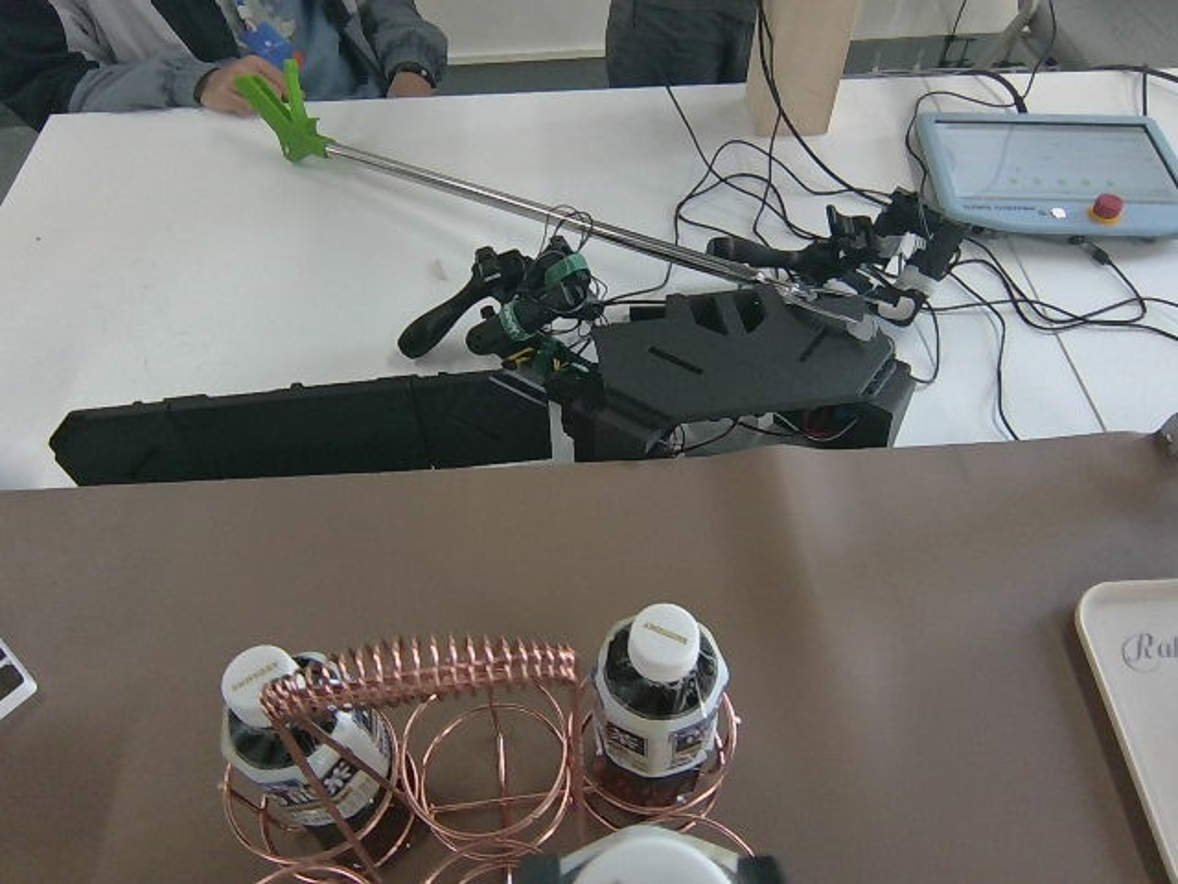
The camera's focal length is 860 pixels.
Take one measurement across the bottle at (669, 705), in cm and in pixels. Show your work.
Physical size: about 6.0 cm
Edge pixels: (595, 705), (720, 705)
Size in the image = 720 - 595 = 125 px
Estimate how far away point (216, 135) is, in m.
1.12
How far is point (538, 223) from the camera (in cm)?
101.3
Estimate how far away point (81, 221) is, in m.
1.01
